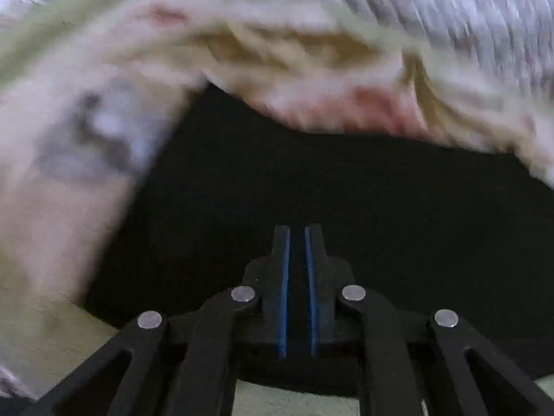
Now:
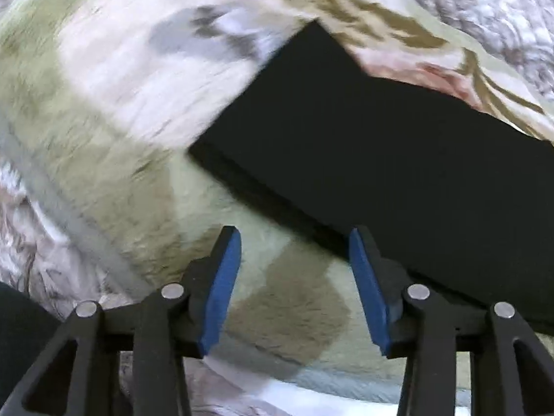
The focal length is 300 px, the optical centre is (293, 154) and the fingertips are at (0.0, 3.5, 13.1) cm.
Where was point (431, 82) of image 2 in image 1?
[362, 116]
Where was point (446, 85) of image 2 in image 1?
[380, 116]
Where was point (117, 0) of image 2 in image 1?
[3, 114]
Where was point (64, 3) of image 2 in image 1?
out of view
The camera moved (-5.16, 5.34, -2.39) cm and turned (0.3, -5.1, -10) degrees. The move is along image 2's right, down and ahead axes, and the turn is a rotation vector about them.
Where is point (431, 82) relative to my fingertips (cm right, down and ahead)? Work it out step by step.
Same point in image 1: (362, 116)
Lens distortion: too large to triangulate
Depth ≈ 27.0 cm
Right of the camera ≈ 13.8 cm
Down from the camera ≈ -7.1 cm
Offset = (right, down, depth) - fingertips = (13.8, -7.1, 27.0) - (0.0, 3.5, 13.1) = (13.8, -10.6, 13.9) cm
Between the fingers? no
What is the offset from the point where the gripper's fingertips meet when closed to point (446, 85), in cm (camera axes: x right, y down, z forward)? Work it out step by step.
Same point in image 1: (380, 116)
Lens distortion: too large to triangulate
Depth ≈ 27.1 cm
Right of the camera ≈ 15.5 cm
Down from the camera ≈ -6.9 cm
Offset = (right, down, depth) - fingertips = (15.5, -6.9, 27.1) - (0.0, 3.5, 13.1) = (15.5, -10.4, 14.0) cm
Between the fingers? no
